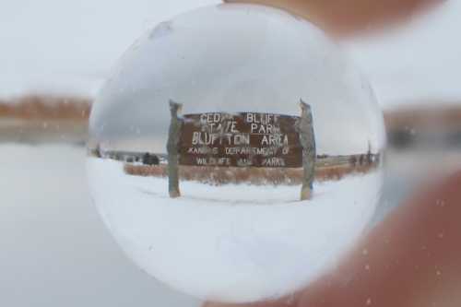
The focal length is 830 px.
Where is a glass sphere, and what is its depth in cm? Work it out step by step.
Position in the image: (234, 154)
Opposite edges: (165, 21), (306, 284)
Apparent span = sqrt((306 - 165)^2 + (284 - 21)^2) = 298 px
Actual span ≈ 6.0 cm
Depth = focal length * actual span / apparent span = 830 * 6.0 / 298 = 16.7 cm
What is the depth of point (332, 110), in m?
0.167
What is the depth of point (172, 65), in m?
0.165
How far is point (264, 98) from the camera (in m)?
0.160
